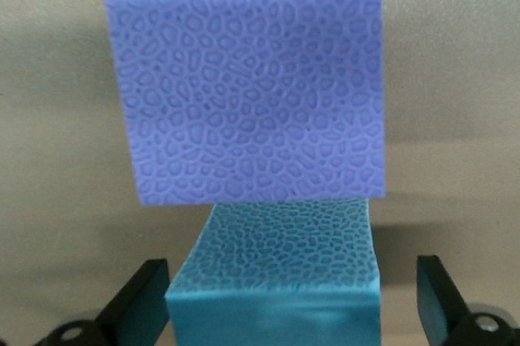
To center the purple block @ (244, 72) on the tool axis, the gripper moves 0.8 cm left and 7.7 cm up.
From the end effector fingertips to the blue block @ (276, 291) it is 5.5 cm.
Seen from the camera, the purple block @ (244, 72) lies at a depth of 9.6 cm.
